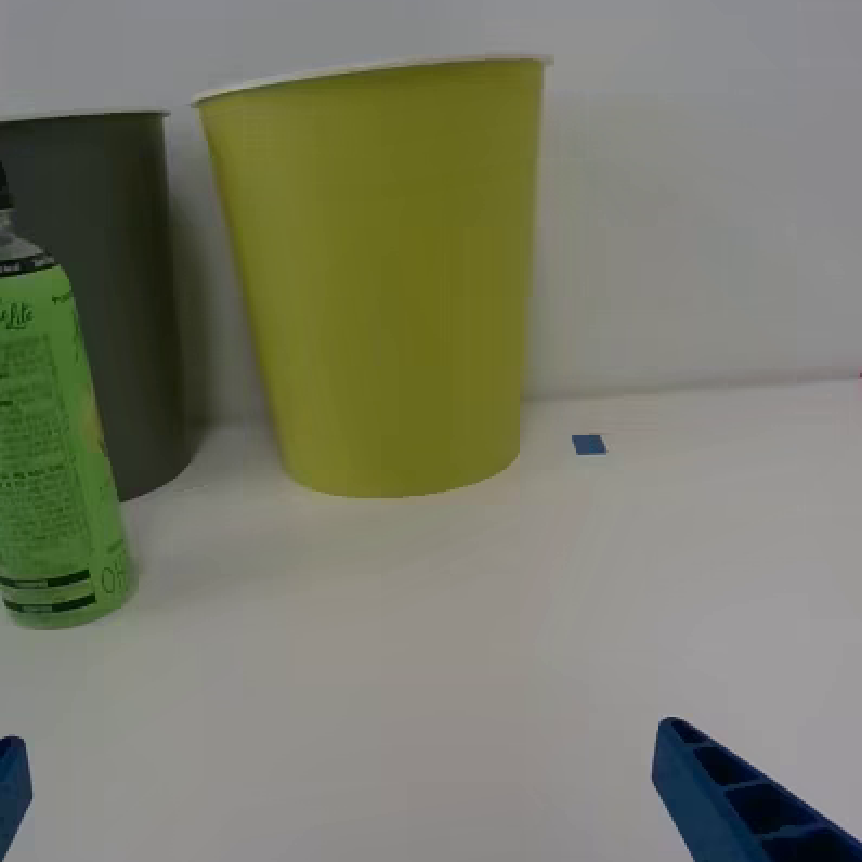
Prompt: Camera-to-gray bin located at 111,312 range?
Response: 19.7 inches

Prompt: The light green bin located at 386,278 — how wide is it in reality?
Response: 6.7 inches

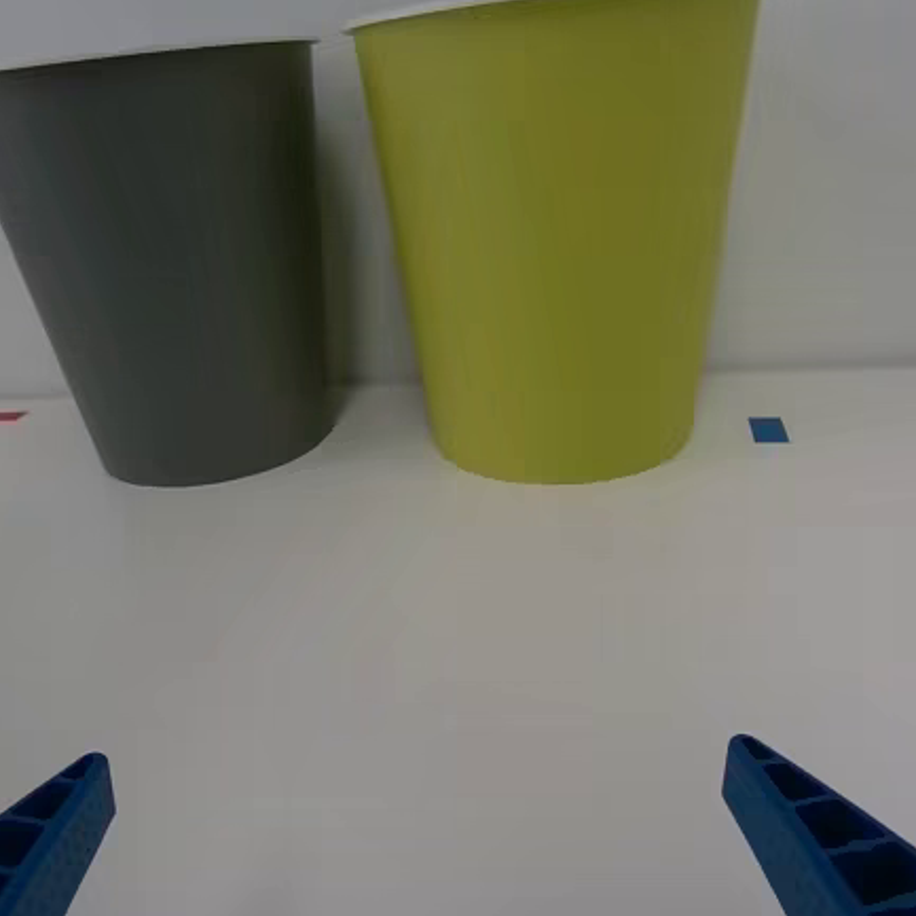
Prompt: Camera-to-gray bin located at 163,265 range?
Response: 16.7 inches

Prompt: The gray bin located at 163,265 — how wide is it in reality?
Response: 6.4 inches

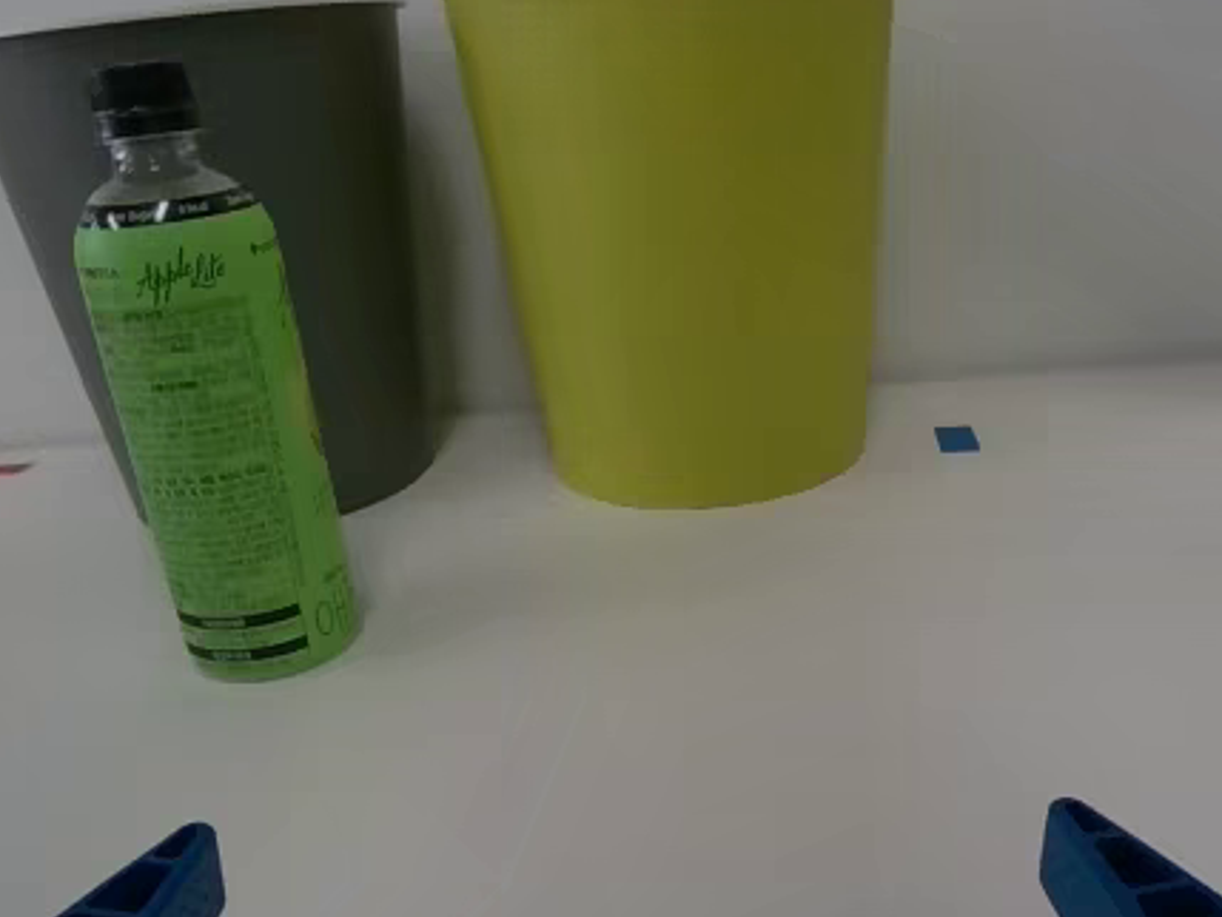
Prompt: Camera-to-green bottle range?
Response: 14.1 inches

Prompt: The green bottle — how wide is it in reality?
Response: 2.5 inches

